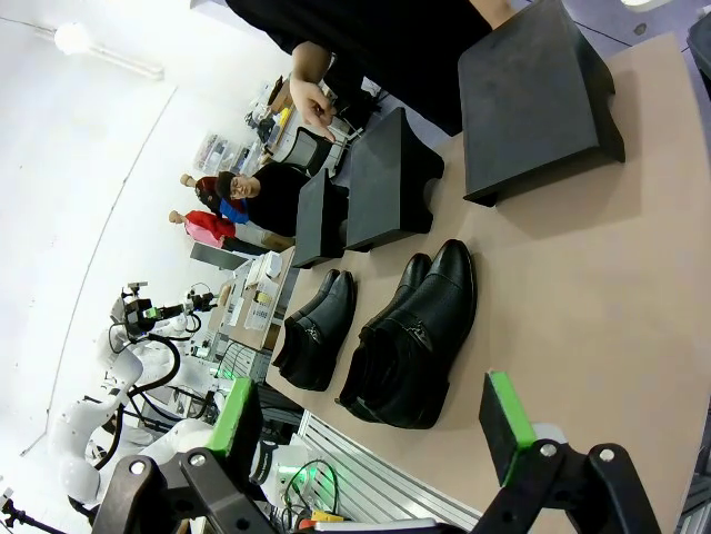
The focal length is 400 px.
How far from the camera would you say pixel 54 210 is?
3.80m

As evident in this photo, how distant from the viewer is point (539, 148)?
406 millimetres

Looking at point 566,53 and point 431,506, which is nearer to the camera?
point 566,53

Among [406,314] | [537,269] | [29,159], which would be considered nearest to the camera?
[537,269]

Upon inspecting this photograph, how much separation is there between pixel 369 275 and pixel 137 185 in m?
4.73

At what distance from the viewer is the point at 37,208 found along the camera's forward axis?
365.0 centimetres

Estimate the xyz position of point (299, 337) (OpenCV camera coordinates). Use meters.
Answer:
(-0.121, 0.132, 0.835)

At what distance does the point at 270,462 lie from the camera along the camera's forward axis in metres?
1.00

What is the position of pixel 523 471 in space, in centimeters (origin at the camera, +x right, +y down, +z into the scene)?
(4.1, 4.8, 8.5)

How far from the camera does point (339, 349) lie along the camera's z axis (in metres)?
0.84

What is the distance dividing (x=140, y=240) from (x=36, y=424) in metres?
2.65

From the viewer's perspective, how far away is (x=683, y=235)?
0.28 metres

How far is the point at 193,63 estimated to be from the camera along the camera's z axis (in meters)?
4.32

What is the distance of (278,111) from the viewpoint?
4668 mm

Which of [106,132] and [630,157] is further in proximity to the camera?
[106,132]

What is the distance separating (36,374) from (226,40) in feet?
14.76

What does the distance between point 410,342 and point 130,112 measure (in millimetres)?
5416

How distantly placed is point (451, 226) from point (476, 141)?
166 millimetres

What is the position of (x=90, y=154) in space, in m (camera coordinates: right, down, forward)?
(-3.317, -1.506, 4.079)

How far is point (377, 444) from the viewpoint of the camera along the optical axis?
596 mm

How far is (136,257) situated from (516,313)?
492.7cm

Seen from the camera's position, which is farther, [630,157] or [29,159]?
[29,159]

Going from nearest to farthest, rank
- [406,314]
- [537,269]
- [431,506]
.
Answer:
1. [537,269]
2. [406,314]
3. [431,506]
